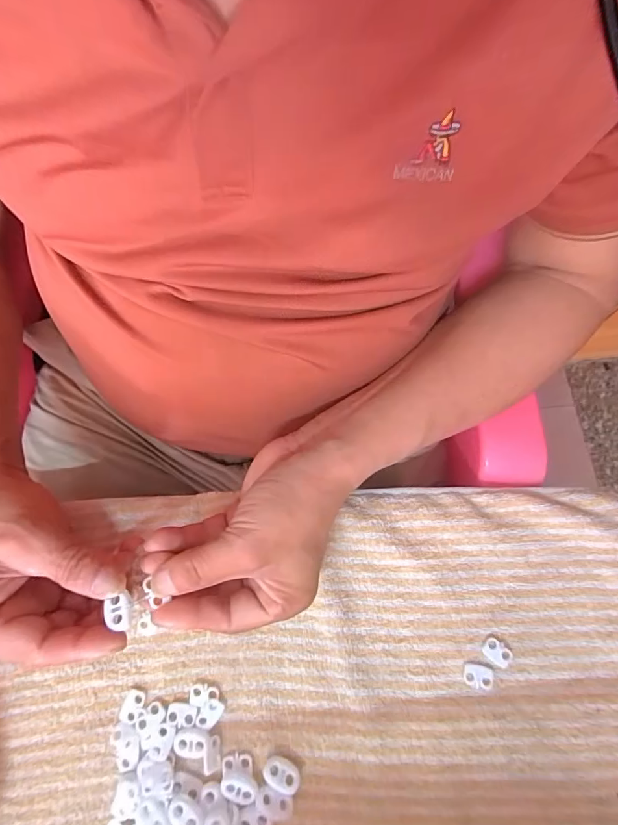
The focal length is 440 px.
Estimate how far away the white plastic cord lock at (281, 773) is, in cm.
26.3
